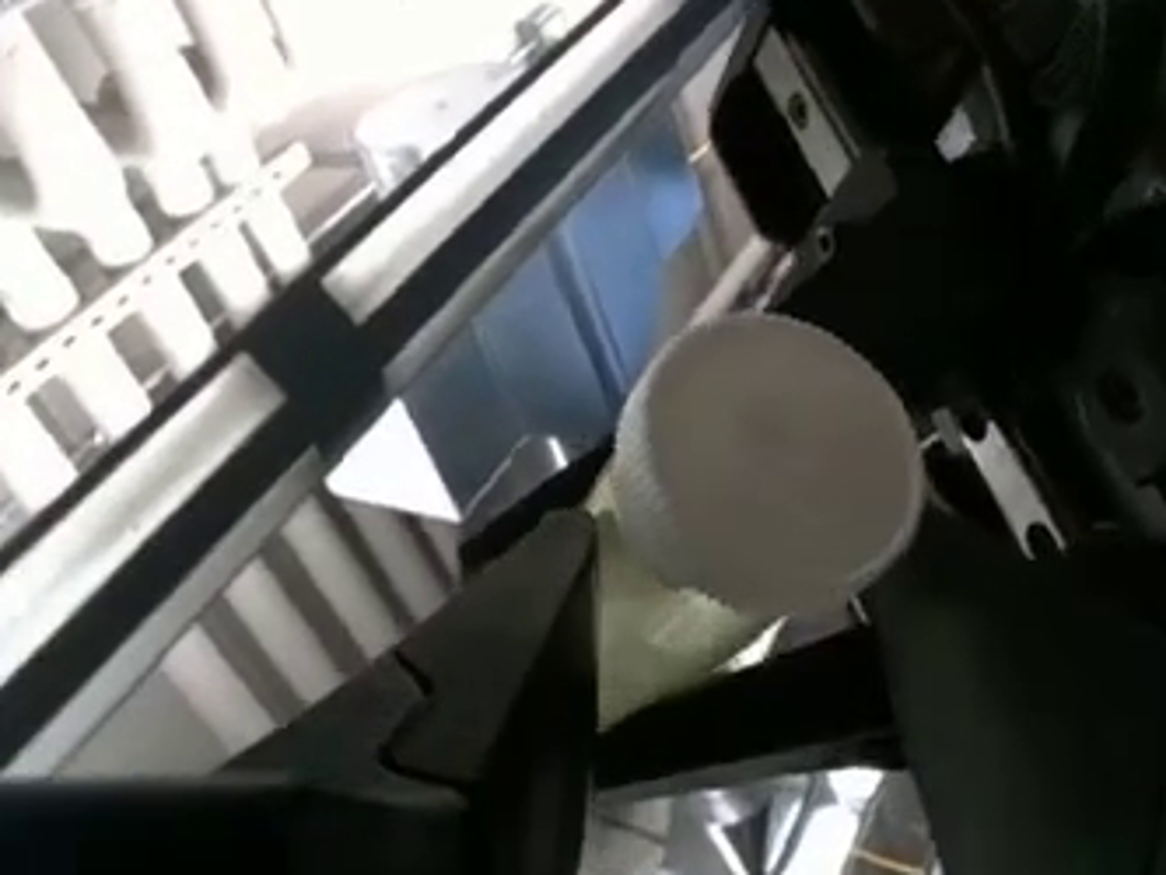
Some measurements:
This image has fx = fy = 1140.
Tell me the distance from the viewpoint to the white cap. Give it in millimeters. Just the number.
94
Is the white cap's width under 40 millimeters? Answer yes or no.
Yes.
